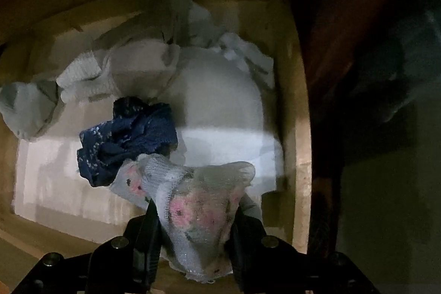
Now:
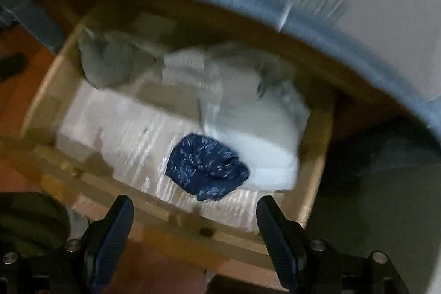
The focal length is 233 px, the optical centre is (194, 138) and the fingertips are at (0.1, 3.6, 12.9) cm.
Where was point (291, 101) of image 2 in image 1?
[241, 55]
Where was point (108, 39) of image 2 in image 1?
[16, 88]
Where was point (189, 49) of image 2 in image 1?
[78, 58]
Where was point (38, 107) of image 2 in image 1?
out of view
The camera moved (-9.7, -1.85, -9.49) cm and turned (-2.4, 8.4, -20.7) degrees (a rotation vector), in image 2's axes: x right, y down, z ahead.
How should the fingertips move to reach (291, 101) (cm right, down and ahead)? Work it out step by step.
Same point in image 1: (241, 55)
Lens distortion: too large to triangulate
Depth by eye: about 29.8 cm
Right of the camera: about 13.4 cm
Down from the camera: about -5.1 cm
From the fingertips = (right, down, depth) - fingertips = (13.4, -5.1, 29.8) - (0.1, 3.6, 12.9) = (13.3, -8.7, 16.9) cm
Between the fingers? no
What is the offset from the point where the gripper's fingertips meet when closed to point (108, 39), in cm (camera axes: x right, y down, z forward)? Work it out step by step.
Same point in image 1: (16, 88)
Lens distortion: too large to triangulate
Depth by eye: about 28.4 cm
Right of the camera: about -11.9 cm
Down from the camera: about -13.7 cm
From the fingertips = (right, down, depth) - fingertips = (-11.9, -13.7, 28.4) - (0.1, 3.6, 12.9) = (-12.0, -17.3, 15.5) cm
Between the fingers? no
